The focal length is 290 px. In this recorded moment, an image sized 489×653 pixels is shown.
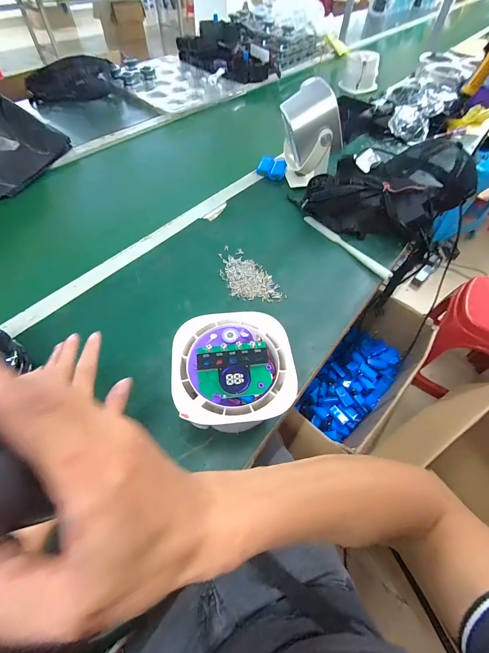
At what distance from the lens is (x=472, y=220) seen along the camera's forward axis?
5.767ft

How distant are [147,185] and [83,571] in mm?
1267

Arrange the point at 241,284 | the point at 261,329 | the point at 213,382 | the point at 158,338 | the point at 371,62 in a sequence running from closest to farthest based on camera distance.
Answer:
1. the point at 213,382
2. the point at 261,329
3. the point at 158,338
4. the point at 241,284
5. the point at 371,62

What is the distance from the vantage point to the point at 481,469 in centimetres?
100.3

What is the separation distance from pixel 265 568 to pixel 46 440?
48.6cm

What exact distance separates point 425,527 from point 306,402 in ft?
2.590

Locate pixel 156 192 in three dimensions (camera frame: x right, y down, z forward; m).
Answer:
(-0.362, -0.554, 1.176)

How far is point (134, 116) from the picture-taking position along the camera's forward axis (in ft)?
3.579

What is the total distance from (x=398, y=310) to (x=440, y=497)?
2.818 ft

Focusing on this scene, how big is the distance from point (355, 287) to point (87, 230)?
963 millimetres

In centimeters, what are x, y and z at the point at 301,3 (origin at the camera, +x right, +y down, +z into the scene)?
(24.2, -137.9, 121.8)

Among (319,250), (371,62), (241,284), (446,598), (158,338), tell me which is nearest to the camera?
(446,598)

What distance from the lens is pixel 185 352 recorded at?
1.131 feet

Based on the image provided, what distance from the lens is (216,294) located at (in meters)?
0.513

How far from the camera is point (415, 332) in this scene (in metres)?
0.961

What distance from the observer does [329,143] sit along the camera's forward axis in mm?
631

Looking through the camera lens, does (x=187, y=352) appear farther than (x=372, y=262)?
No

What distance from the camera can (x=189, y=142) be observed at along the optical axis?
1127 millimetres

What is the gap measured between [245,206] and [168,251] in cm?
24.1

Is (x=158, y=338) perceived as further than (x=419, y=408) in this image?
No

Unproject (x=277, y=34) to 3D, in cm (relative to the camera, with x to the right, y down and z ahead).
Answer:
(13.1, -116.5, 114.0)

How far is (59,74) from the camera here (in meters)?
0.964

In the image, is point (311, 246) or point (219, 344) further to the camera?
point (311, 246)
